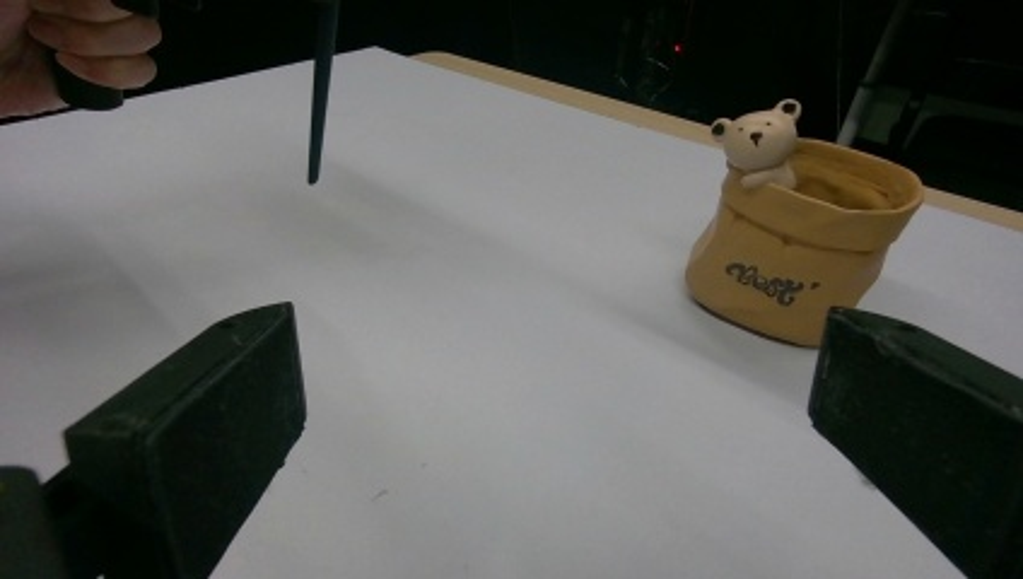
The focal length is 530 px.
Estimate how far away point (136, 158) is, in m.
0.413
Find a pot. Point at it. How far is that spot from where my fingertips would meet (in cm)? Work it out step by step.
Where the fingertips would meet: at (552, 319), depth ≈ 11.2 cm
Pot: at (804, 249), depth ≈ 22.1 cm
Forward = object depth - fingertip depth = 22.1 - 11.2 = 10.9 cm
Right of the fingertips ≈ 11.6 cm
Down from the fingertips ≈ -2.3 cm
Straight-line distance = sqrt(forward^2 + right^2 + down^2) = sqrt(10.9^2 + 11.6^2 + (-2.3)^2) = 16.1 cm
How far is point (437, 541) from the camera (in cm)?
17.8
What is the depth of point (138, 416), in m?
0.054
